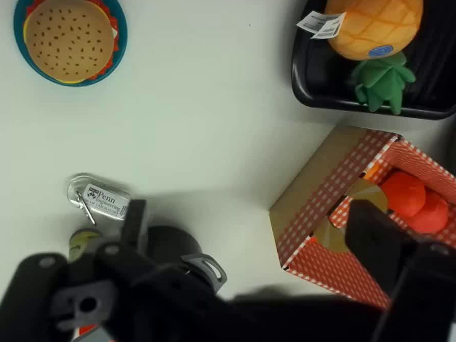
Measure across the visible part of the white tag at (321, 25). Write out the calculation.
True span ≈ 3.5 cm
Edges: (296, 24), (340, 26)
Apparent span = √((340 − 296)² + (26 − 24)²) = 44 px
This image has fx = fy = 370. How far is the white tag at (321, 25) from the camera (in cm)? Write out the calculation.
Distance from the camera = focal length × true span ÷ apparent span = 370 × 3.5 ÷ 44 = 29.4 cm
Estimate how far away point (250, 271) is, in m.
0.548
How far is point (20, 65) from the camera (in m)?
0.352
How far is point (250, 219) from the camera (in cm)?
50.1
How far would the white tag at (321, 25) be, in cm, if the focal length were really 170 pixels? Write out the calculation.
Distance from the camera = focal length × true span ÷ apparent span = 170 × 3.5 ÷ 44 = 13.5 cm
